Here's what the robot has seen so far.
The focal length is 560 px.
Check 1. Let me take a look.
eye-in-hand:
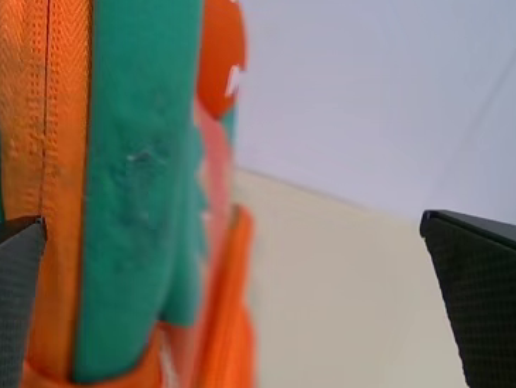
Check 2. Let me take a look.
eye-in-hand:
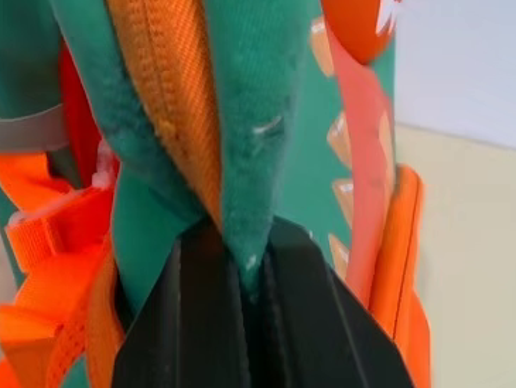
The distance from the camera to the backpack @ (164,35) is 7.3 centimetres.
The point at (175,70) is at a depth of 7.3 centimetres.
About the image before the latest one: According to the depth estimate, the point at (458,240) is 9.5 centimetres from the camera.
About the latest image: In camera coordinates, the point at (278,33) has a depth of 7.3 centimetres.
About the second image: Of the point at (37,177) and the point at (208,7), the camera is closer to the point at (208,7).
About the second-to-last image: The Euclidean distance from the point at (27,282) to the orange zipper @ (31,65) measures 4.0 centimetres.
